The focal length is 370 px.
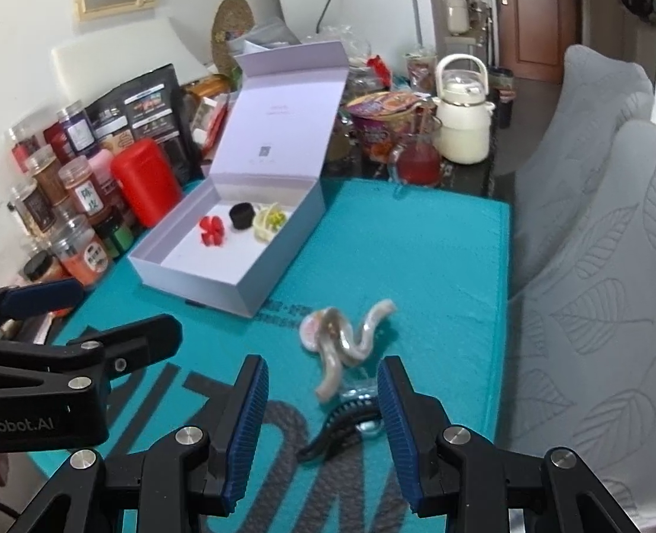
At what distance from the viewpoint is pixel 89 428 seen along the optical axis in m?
0.079

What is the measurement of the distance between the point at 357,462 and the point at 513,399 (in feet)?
0.892

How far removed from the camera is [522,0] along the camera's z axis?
253.2 centimetres

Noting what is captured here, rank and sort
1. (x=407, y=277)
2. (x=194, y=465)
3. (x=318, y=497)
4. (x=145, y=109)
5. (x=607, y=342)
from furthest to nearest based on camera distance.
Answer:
(x=145, y=109)
(x=407, y=277)
(x=607, y=342)
(x=318, y=497)
(x=194, y=465)

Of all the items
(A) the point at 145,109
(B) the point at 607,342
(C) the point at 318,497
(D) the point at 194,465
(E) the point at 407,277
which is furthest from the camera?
(A) the point at 145,109

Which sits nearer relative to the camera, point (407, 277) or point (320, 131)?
point (407, 277)

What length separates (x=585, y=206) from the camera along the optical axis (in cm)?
55.1

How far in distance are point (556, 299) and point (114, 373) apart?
0.513m

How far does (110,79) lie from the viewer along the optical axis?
63.6 cm

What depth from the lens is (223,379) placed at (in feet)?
1.248

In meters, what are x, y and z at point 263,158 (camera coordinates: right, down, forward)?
(-0.106, -0.180, 0.581)

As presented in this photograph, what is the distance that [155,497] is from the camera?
2.20 inches

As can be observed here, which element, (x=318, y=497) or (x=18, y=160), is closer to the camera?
(x=318, y=497)

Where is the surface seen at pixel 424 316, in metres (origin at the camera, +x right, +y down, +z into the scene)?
(0.107, 0.056, 0.394)

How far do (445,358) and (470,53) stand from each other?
169.5 cm

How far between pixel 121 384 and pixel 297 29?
3.892 feet

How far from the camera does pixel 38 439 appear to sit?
0.069 metres

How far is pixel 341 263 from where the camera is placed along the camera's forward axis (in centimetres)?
47.9

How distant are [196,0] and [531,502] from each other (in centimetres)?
116.7

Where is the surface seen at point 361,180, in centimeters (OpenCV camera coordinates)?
(5.8, -14.8, 61.5)

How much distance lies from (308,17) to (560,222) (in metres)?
0.993

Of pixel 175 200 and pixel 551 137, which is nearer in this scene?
pixel 175 200

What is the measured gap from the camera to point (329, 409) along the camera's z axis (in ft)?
1.102
